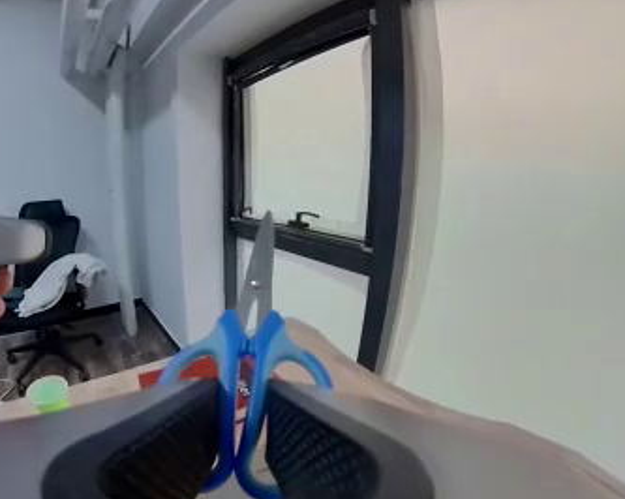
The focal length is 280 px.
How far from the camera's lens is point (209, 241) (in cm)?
140.9

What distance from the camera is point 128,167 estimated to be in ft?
5.672

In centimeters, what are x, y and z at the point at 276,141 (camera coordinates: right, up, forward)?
(-14.9, 48.9, 122.9)

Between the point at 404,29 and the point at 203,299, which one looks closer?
the point at 404,29

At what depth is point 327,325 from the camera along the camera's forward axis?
1.155 meters

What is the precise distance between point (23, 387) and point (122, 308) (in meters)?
0.860

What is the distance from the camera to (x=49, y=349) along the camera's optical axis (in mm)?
1251

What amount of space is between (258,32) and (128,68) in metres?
1.107

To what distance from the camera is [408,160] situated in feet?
2.586

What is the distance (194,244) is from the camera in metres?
1.345

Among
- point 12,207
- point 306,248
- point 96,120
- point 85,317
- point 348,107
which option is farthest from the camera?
point 85,317

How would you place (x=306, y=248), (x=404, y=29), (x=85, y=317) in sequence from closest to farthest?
(x=404, y=29), (x=306, y=248), (x=85, y=317)

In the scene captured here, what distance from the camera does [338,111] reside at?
0.978 metres

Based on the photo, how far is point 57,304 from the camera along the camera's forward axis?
1161 mm

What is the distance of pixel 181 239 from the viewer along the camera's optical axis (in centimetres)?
129.2

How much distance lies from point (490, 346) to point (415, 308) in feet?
0.826

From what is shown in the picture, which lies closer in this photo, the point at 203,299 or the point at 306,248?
the point at 306,248

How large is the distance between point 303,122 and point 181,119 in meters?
0.582

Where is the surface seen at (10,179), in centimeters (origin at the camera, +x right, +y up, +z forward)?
(-203.3, 49.3, 122.5)

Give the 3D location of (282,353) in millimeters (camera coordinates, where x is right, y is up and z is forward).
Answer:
(-12, -46, 121)

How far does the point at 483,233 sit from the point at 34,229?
887 mm

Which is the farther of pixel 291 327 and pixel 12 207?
pixel 12 207

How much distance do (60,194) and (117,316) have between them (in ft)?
3.604
